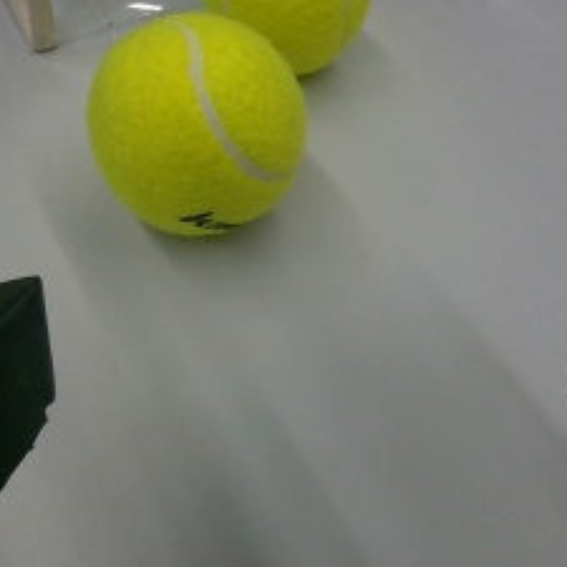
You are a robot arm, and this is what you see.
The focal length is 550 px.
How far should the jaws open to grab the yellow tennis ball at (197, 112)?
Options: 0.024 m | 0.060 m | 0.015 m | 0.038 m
0.060 m
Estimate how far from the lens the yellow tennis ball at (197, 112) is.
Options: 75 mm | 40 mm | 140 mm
140 mm
